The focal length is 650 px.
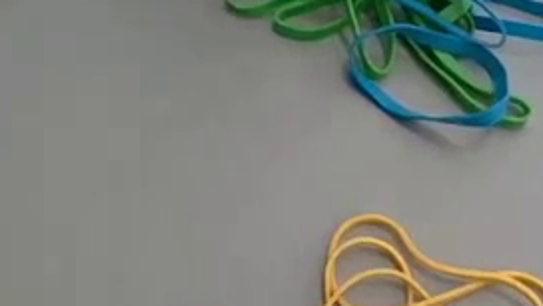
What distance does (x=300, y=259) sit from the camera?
0.23 metres

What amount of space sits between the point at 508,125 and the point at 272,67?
9.7 cm

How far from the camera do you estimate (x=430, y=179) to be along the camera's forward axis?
24.4 cm

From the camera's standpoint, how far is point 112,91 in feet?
0.88

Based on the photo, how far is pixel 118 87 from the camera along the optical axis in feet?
0.88

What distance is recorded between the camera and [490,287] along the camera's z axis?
0.722 feet

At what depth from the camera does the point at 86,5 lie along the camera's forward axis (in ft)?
0.96

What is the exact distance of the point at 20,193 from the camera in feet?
0.80

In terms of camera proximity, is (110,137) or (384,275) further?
(110,137)

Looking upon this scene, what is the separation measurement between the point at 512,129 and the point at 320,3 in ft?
0.32

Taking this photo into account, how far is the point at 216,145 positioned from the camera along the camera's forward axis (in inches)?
9.99

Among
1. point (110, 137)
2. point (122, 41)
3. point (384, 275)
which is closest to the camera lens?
point (384, 275)

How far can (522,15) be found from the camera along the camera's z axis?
0.29 meters

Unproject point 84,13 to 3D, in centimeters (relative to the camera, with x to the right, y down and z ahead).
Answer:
(-8.1, -6.0, 29.1)

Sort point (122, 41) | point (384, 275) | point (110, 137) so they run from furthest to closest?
point (122, 41), point (110, 137), point (384, 275)

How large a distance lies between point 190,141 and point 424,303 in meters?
0.11

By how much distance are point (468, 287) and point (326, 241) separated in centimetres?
5.2

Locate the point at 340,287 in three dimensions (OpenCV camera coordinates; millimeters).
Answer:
(24, 46, 220)

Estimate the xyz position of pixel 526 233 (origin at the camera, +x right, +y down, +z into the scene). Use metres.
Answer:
(0.092, 0.029, 0.231)

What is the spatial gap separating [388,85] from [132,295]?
0.431 feet

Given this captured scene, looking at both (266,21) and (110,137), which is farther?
(266,21)

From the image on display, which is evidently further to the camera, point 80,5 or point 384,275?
point 80,5
